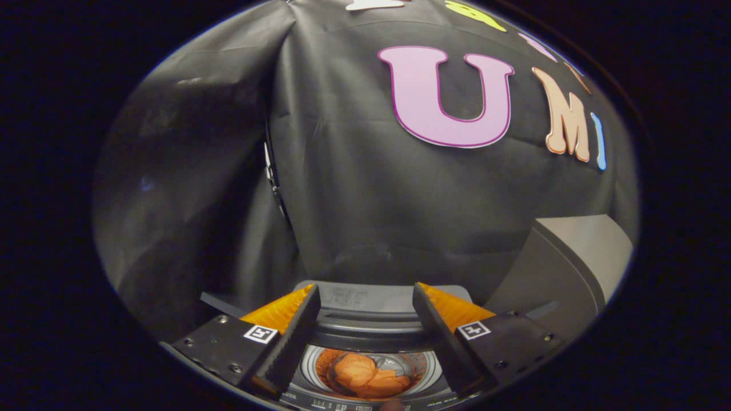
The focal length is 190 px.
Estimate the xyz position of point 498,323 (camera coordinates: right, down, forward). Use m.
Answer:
(0.063, 0.062, 0.060)

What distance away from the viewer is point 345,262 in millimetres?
385

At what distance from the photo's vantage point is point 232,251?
10.15 inches

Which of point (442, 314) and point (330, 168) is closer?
point (442, 314)

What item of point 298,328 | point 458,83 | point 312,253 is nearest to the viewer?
point 298,328

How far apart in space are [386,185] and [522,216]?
32.0 centimetres

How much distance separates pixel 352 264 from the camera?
38.6 cm

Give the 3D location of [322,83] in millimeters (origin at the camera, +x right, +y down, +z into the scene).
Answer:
(-84, -263, 247)

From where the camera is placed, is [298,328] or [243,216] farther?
[243,216]

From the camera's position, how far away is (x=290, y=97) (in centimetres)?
25.5

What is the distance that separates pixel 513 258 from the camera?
358 mm

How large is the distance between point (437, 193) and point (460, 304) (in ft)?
0.808

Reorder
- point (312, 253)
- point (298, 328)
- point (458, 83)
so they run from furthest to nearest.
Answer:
point (312, 253) → point (458, 83) → point (298, 328)

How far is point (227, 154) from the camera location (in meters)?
0.228

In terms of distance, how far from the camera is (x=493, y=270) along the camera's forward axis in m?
0.366

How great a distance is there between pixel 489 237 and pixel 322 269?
374 millimetres

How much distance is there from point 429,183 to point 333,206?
17.6cm

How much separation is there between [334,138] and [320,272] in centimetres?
31.9

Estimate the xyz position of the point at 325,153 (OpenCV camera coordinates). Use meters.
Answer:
(-0.079, -0.119, 0.306)

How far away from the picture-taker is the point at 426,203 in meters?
0.318

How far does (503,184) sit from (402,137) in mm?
227

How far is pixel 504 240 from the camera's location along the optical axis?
34.3cm
